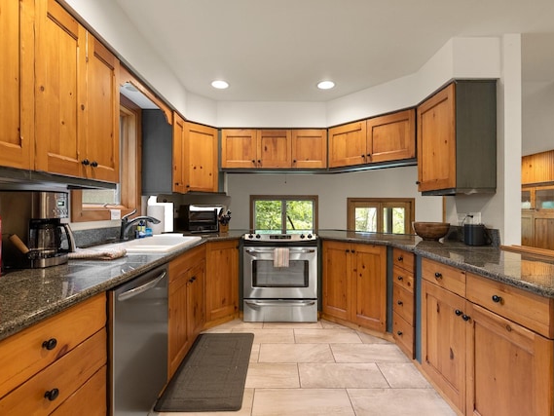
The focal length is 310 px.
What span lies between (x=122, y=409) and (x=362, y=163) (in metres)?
2.78

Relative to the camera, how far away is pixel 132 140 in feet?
9.64

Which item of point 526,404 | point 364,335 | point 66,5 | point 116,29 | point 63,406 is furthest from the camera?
point 364,335

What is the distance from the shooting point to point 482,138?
2282mm

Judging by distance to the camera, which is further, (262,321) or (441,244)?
(262,321)

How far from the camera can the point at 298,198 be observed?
163 inches

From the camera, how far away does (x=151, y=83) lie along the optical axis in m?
2.44

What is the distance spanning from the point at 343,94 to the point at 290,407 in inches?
115

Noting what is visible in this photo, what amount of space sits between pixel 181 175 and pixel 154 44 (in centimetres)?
119

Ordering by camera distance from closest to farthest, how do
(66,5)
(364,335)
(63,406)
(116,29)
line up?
(63,406), (66,5), (116,29), (364,335)

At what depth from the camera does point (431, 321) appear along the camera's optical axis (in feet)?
6.62

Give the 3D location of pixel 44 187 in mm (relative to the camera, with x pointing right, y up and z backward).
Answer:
(-1296, 114, -1728)

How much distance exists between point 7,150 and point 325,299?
280 cm

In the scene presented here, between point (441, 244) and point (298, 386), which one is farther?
point (441, 244)

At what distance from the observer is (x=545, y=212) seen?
6166mm

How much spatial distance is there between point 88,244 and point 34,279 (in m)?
0.98

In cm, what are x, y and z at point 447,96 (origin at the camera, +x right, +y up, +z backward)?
(131, 85, -236)

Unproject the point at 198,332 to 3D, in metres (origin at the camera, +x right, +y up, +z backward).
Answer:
(-0.69, -1.09, -2.71)

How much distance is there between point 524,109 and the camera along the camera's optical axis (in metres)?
3.80

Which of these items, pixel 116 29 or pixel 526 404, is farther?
pixel 116 29

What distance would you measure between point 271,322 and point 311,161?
1.80 meters

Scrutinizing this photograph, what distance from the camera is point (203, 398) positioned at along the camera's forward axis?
189 centimetres

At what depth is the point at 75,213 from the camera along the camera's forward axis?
6.63 ft
